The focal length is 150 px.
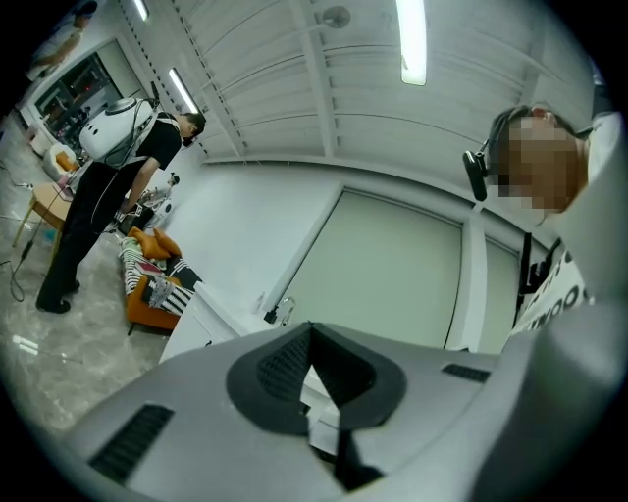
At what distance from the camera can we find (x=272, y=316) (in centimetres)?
103.9

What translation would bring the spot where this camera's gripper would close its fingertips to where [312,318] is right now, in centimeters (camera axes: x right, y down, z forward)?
(-1.2, 52.9, 111.9)

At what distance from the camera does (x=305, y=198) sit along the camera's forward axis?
5.607 feet

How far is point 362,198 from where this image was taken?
1.762m

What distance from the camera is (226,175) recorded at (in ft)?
8.400

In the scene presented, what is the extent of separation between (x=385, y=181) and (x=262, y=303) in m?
1.860

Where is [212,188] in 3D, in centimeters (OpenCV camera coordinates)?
(-193.3, -121.5, 240.6)

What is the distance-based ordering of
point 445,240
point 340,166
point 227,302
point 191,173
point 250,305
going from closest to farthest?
point 227,302
point 250,305
point 445,240
point 340,166
point 191,173

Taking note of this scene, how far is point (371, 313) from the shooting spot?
1157 millimetres

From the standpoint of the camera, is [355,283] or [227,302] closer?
[227,302]

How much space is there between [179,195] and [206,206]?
1574mm

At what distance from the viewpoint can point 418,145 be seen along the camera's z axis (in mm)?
1188

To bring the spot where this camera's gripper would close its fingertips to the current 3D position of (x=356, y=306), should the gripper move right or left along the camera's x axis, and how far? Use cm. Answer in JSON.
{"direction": "right", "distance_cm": 36.8}

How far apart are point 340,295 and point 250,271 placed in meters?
0.877

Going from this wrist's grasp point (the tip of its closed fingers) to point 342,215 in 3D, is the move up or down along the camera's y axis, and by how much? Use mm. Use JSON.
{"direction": "up", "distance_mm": 484}

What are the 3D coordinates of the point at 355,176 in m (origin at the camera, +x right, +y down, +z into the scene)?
(0.542, -0.953, 1.729)

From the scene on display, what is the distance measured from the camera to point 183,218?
7.150ft

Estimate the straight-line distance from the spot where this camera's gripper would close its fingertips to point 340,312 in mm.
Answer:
1219

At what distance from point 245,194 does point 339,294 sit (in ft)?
6.237

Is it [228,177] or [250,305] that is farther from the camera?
[228,177]

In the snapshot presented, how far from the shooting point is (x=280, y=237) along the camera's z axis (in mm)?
1488

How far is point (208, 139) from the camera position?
8.397 feet

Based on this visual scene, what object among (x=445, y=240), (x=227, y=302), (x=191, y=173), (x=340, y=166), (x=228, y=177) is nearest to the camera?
(x=227, y=302)

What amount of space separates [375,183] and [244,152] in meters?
2.566

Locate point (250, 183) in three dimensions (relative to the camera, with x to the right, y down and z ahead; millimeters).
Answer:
(-996, -1089, 2149)

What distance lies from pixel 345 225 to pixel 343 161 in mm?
837

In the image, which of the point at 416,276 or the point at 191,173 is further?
the point at 191,173
